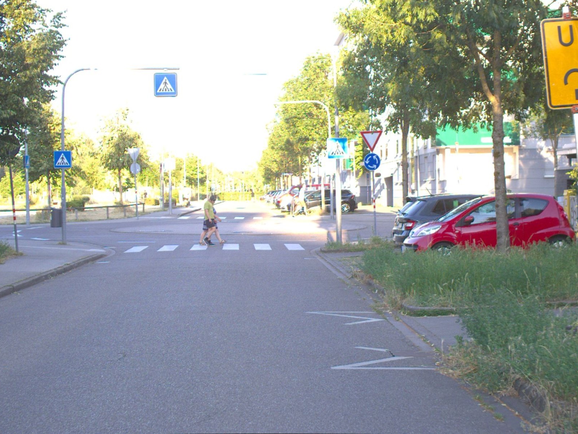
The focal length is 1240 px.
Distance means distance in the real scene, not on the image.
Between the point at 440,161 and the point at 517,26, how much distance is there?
164 ft

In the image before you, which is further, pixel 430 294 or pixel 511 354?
pixel 430 294

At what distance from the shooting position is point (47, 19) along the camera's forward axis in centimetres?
2948

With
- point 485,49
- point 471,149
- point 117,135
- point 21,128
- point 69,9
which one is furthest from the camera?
point 117,135

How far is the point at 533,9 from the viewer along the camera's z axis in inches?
776

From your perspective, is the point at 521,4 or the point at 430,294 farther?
the point at 521,4

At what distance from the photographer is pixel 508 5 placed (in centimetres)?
1960

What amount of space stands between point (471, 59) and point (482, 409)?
53.1 feet

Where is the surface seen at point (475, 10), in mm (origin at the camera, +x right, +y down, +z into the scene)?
(2923, -3216, 19467)

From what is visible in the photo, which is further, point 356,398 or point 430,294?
point 430,294

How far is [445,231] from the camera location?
957 inches

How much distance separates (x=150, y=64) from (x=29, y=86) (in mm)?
14072

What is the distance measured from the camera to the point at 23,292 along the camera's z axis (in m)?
20.7

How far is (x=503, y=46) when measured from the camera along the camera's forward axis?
23.5 meters

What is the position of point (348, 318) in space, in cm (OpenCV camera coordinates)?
(74, 125, 1541)

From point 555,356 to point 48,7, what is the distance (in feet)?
75.0

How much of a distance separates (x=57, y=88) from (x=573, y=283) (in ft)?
57.5

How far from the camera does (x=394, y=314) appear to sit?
629 inches

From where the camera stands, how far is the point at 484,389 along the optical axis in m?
9.72

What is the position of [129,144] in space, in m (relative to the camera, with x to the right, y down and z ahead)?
(-9.49, -4.30, 73.56)

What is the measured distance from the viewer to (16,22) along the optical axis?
30269 mm

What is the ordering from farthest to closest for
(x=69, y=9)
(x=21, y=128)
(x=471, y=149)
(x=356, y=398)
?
(x=471, y=149)
(x=21, y=128)
(x=69, y=9)
(x=356, y=398)

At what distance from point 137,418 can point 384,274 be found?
1290 cm
